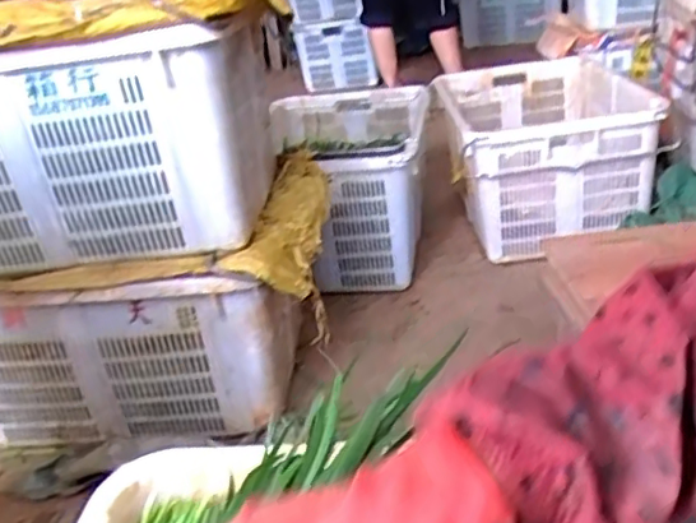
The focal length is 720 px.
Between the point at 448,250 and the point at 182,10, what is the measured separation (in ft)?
3.380

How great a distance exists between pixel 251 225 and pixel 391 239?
0.480 m

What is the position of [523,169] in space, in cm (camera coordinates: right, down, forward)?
(38.1, -20.1, 156.1)

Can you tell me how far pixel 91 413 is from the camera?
124.1cm

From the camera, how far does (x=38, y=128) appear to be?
97.2 centimetres

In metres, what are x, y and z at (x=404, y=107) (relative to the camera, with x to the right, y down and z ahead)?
(0.164, -0.444, 2.074)

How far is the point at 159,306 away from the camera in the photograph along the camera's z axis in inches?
43.49

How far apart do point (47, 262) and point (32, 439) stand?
354 millimetres

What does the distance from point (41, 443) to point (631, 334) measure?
119.1 centimetres

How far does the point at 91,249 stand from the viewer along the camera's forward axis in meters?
1.096

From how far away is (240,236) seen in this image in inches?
43.99

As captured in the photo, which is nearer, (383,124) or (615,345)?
(615,345)

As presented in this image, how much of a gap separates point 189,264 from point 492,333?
26.08 inches

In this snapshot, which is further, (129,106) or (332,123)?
(332,123)

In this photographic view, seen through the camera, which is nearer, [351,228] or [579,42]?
[351,228]

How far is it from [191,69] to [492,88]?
1276 millimetres

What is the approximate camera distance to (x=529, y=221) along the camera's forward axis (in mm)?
1625

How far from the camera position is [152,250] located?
1.120 m

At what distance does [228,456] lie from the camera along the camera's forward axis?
0.697 metres

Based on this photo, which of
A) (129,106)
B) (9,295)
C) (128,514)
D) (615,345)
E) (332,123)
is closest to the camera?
(615,345)

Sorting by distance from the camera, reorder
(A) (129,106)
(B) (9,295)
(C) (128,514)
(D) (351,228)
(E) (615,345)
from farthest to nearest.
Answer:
(D) (351,228) > (B) (9,295) > (A) (129,106) > (C) (128,514) > (E) (615,345)

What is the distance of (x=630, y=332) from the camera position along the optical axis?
32.5cm

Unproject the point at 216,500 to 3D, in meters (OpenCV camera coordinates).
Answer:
(-0.123, 0.223, 0.668)
